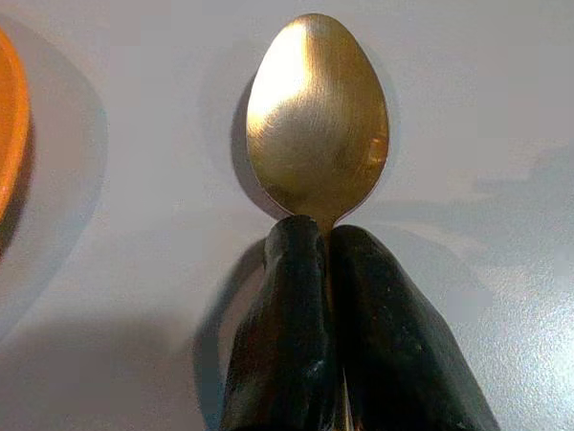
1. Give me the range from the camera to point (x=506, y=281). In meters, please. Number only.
0.10
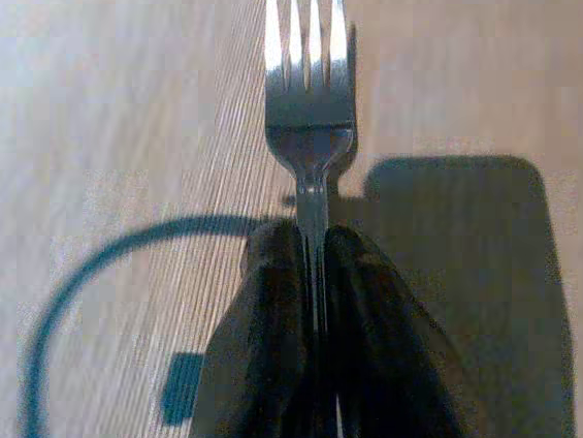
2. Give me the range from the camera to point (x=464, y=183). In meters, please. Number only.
0.12
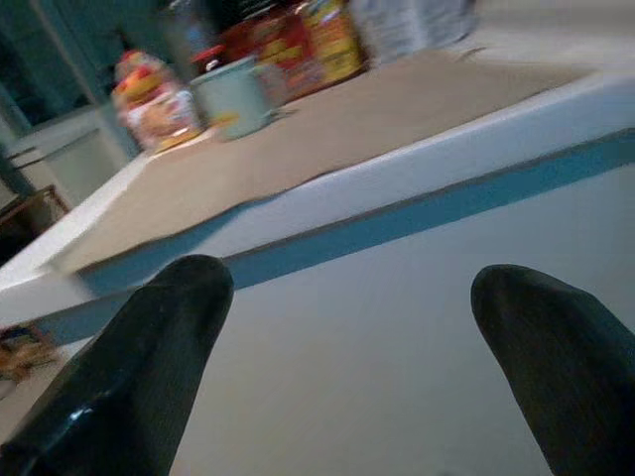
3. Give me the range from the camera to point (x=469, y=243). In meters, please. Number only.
0.31
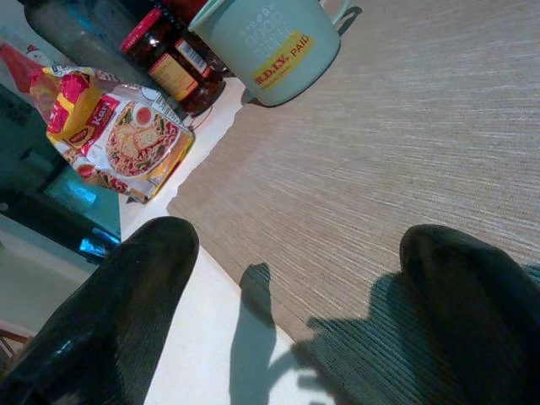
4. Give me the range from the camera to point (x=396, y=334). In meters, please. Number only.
0.10
